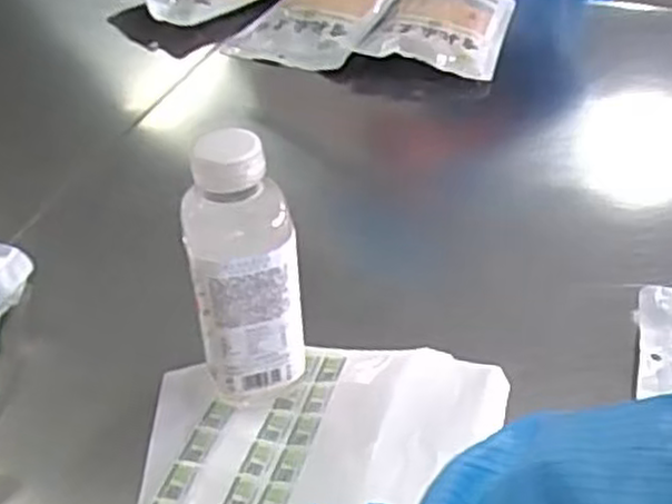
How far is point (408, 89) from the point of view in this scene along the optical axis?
96.2 centimetres

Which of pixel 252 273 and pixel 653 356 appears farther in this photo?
pixel 653 356

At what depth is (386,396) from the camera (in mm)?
535

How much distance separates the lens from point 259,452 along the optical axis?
52.3 centimetres

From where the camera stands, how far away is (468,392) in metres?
0.539

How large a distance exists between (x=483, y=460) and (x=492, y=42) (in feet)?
2.408

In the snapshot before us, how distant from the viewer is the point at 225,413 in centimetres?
55.4

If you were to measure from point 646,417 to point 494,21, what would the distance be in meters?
0.822

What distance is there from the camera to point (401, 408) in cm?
52.7

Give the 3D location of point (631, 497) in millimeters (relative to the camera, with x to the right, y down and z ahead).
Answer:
(106, 89, 292)

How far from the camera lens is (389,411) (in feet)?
1.728

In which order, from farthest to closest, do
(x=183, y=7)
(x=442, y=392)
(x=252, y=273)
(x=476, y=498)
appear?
(x=183, y=7), (x=442, y=392), (x=252, y=273), (x=476, y=498)

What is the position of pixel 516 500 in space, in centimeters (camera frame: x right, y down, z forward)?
(6.9, 9.5, 31.3)

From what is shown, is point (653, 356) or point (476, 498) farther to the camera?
point (653, 356)

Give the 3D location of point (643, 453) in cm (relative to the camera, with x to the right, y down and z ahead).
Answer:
(11.3, 7.4, 29.8)

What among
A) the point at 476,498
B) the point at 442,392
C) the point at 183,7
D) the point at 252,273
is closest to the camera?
the point at 476,498

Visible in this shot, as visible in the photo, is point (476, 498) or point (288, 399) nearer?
point (476, 498)

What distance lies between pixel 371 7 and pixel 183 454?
723 mm

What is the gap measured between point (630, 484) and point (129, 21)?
93.8 centimetres

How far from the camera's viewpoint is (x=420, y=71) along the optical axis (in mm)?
940

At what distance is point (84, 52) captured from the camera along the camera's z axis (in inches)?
106.39

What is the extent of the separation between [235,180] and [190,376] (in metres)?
0.172

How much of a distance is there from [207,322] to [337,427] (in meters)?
0.105
